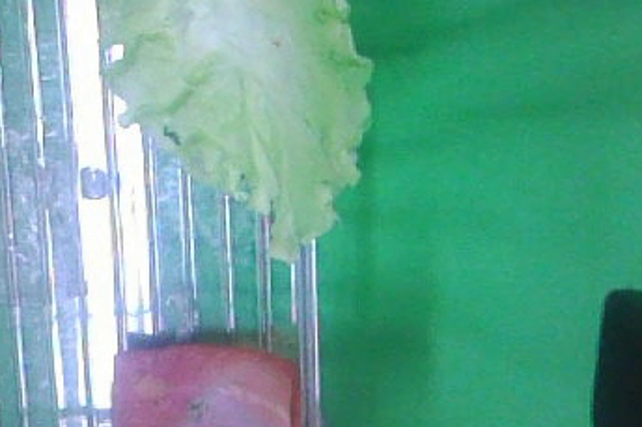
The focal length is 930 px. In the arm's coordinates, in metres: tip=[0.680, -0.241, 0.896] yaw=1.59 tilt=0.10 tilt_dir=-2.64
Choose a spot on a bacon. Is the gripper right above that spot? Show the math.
Bacon: at (198, 407)
Spot straight below the gripper: (286, 162)
Gap right in the picture: about -0.026 m
Gap up in the picture: about -0.095 m
Picture right, in the arm's axes = (cos(yaw), sin(yaw)) = (cos(1.59), sin(1.59)) = (-0.019, 1.000)
Picture up, in the arm's axes = (-sin(yaw), cos(yaw)) = (-1.000, -0.019)
Move = gap right * picture right + gap up * picture up = -0.026 * (-0.019, 1.000) + (-0.095) * (-1.000, -0.019) = (0.095, -0.024) m
Goal = tip + move = (0.680, -0.241) + (0.095, -0.024) = (0.775, -0.265) m
Distance to move = sqrt(0.095^2 + (-0.024)^2) = 0.098 m
Lined up (within 0.02 m)? 0.098 >= 0.02, so no
